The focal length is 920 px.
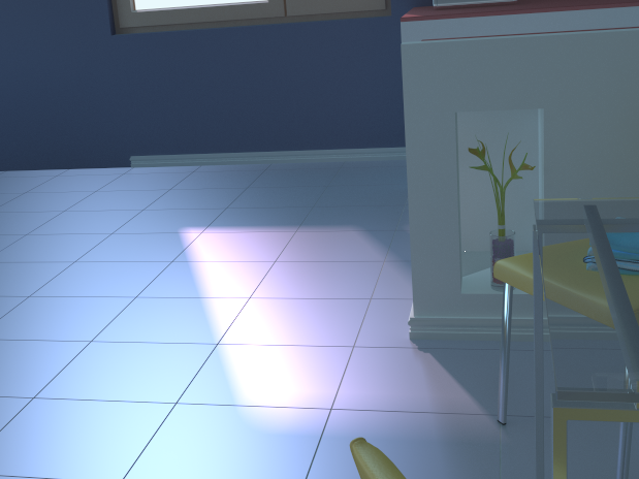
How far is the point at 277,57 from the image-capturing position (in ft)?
15.1

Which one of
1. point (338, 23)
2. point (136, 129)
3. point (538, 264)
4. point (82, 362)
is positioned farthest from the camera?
point (136, 129)

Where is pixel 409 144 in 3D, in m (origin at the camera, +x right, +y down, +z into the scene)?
(0.23, -0.25, 2.38)

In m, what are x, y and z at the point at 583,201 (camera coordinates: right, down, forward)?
(0.45, -0.07, 1.59)

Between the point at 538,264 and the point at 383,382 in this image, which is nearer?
the point at 538,264

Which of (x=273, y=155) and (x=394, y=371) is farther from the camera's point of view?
(x=273, y=155)

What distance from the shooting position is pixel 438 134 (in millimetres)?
2360

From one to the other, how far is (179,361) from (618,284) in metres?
1.52

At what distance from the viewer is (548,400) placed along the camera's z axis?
2.16 meters

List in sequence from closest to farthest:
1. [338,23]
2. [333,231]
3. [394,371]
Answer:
[394,371], [333,231], [338,23]

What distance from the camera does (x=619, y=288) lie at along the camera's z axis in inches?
47.3

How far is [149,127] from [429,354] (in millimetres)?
2845

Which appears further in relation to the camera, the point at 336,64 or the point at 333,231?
the point at 336,64

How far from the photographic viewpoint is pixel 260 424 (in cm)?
213

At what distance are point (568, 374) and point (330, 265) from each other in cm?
219

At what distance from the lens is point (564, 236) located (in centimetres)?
142

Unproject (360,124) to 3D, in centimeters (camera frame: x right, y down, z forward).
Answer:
(21, -58, 463)

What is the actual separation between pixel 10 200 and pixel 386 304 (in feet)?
7.84

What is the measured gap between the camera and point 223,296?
2.95 metres

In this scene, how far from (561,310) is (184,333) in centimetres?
169

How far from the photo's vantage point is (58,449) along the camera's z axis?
2.08m

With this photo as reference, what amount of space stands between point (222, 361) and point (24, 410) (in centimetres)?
53

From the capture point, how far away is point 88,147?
4.95 m
